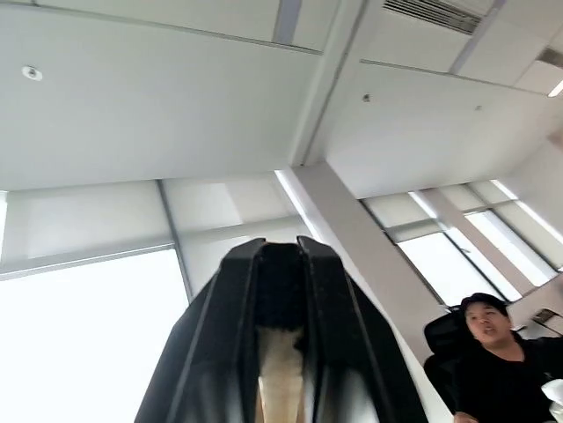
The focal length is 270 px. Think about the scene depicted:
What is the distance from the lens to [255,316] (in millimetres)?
71

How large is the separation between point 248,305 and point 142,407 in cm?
2.8

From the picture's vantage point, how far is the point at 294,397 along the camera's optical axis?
8.4 cm

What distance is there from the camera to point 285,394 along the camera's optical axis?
0.084 m

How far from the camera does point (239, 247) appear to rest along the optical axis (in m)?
0.089

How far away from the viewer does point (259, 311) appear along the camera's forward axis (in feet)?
0.240

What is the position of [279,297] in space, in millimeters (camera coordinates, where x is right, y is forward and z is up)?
(-1, 76, -20)

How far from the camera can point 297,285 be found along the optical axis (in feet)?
0.254

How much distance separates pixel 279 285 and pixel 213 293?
0.019m

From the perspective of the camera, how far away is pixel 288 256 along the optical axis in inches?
3.35

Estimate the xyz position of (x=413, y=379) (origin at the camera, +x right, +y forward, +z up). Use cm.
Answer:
(2.7, 5.6, -3.1)

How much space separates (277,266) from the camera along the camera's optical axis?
0.082m

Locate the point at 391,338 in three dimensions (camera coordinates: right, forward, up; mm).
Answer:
(25, 61, -25)

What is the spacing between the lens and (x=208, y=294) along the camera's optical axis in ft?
0.224
